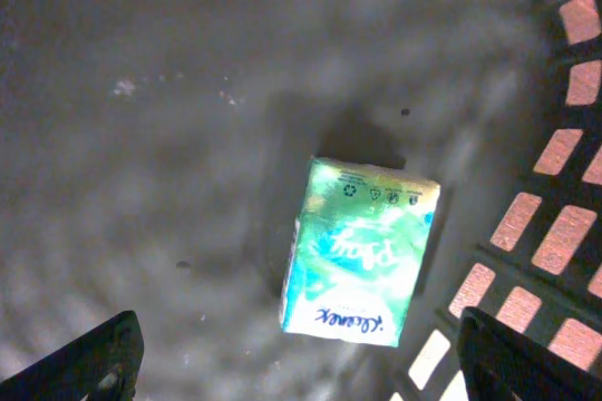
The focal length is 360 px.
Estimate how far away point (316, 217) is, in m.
0.140
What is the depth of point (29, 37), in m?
0.141
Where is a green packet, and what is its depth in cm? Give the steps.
Position in the image: (363, 222)
Edge pixels: (335, 338), (377, 167)
Span in the image = √((377 − 335)² + (338 − 167)²) = 176 px
Physical span ≈ 7.3 cm
Distance from the camera = focal length × physical span / span in the image = 360 × 7.3 / 176 = 14.9 cm
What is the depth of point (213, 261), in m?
0.167
